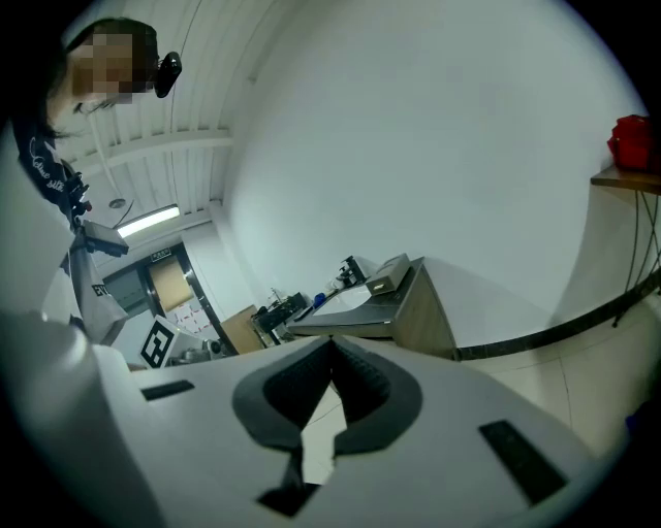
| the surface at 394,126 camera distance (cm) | 54.5 |
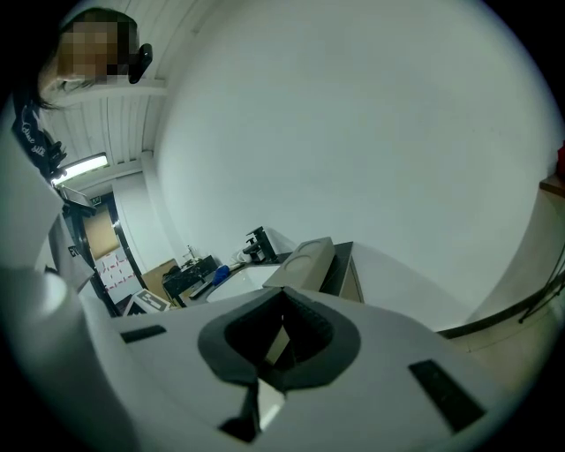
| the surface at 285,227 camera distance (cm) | 62.1 |
